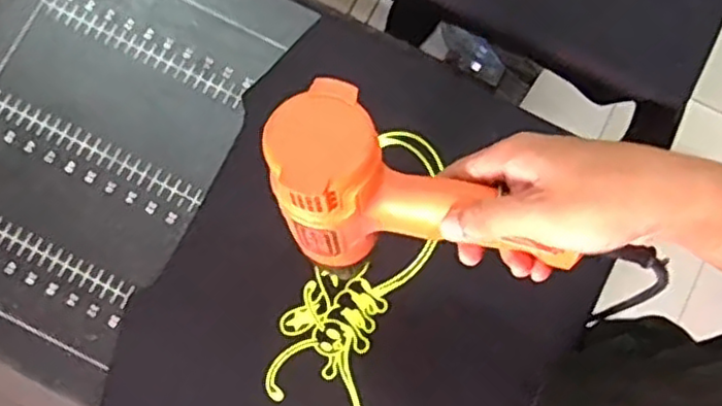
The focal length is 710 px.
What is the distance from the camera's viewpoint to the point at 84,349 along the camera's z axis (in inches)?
23.34

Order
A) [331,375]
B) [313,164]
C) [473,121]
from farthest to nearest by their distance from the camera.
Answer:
1. [473,121]
2. [331,375]
3. [313,164]

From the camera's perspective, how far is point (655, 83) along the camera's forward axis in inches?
26.00

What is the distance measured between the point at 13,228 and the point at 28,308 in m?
0.072

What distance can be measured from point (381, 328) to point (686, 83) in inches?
14.14

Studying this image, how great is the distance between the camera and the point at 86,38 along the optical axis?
65.7cm

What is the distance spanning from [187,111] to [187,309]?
178mm

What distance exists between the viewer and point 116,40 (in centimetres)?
65.7

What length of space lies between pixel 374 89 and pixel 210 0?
17.2cm

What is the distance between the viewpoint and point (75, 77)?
64.8 cm

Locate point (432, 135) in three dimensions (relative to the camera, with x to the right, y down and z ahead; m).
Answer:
(0.065, -0.060, 0.651)

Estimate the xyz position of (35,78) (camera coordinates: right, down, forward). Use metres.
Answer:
(-0.291, -0.109, 0.648)

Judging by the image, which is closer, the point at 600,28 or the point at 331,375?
the point at 331,375

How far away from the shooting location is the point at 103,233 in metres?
0.615

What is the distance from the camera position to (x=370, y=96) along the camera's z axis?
64.9cm

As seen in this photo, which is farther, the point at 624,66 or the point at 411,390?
the point at 624,66

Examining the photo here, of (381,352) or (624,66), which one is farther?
(624,66)

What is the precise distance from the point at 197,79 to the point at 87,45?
0.105m

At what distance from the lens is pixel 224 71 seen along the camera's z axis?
65.1 cm

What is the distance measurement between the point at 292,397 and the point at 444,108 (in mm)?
290

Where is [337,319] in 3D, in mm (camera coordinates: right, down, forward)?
(-20, 101, 596)

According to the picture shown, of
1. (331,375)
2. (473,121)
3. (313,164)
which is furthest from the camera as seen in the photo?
(473,121)

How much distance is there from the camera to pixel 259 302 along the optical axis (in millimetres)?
601
